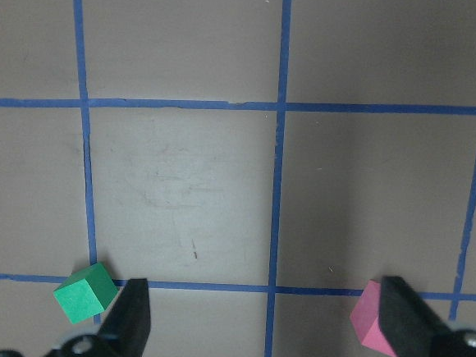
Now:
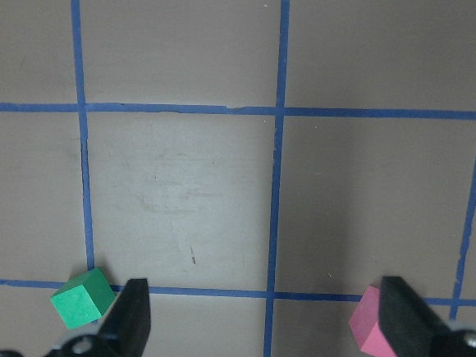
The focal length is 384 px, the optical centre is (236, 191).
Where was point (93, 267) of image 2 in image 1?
[95, 262]
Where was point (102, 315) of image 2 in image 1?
[105, 310]
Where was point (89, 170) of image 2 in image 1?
[91, 165]
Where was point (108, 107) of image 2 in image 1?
[110, 102]
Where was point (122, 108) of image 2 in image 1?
[124, 104]
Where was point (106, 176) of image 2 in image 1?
[108, 172]
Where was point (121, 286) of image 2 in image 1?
[124, 281]
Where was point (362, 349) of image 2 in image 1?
[363, 343]
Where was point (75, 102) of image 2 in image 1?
[78, 97]
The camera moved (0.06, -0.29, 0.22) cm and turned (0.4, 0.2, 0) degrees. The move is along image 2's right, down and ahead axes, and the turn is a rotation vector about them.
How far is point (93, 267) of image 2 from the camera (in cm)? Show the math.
Same point in image 1: (95, 262)
Lens distortion: small
Corrected for the turn = (95, 262) rotated by (-0.4, -0.2, 0) degrees = (93, 265)
Shift in y = 265 - 267 = -2 px, too small to triangulate
Depth ≈ 51.0 cm
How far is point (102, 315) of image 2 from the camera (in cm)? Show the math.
Same point in image 1: (105, 310)
Lens distortion: small
Corrected for the turn = (105, 310) rotated by (-0.4, -0.2, 0) degrees = (103, 313)
Shift in y = 313 - 315 = -2 px, too small to triangulate
Depth ≈ 47.1 cm
